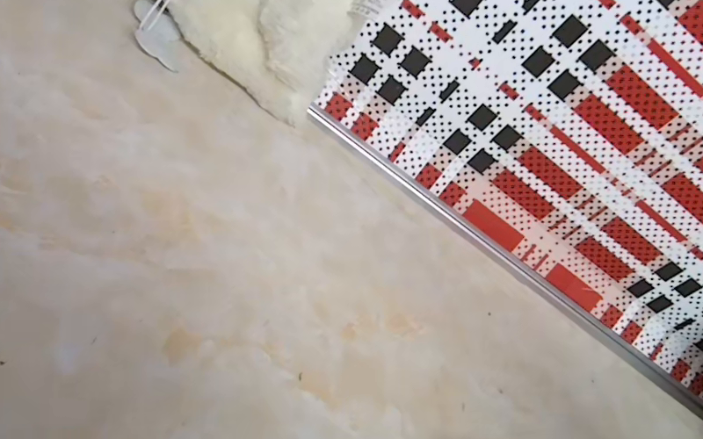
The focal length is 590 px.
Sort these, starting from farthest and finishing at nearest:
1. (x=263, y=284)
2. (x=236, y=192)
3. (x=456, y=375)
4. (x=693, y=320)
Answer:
(x=693, y=320) → (x=456, y=375) → (x=236, y=192) → (x=263, y=284)

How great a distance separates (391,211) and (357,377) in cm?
16.0

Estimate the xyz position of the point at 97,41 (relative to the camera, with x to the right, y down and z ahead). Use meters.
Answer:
(-0.167, -0.110, 0.391)

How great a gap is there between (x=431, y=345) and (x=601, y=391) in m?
0.202

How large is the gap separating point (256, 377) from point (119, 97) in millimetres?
187

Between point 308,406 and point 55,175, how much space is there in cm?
17.9

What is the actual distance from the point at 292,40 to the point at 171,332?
197 mm

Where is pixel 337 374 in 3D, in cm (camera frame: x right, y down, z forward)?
(-0.8, 8.7, 35.5)

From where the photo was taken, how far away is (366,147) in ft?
1.825

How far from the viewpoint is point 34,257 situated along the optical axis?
0.925ft

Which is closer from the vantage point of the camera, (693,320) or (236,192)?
(236,192)

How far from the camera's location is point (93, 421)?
0.258m

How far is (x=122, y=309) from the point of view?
0.966ft

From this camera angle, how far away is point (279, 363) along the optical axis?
1.097ft

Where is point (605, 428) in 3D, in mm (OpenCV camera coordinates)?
(213, 164, 496)

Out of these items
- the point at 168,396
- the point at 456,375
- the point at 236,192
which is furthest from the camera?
the point at 456,375

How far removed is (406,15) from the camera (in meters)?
0.498

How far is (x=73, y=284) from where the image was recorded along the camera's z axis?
287 millimetres

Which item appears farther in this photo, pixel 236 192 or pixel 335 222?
pixel 335 222

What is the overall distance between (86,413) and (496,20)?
15.81 inches

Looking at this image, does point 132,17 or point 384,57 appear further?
point 384,57

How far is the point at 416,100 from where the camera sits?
1.785ft

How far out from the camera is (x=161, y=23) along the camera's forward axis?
0.426 metres
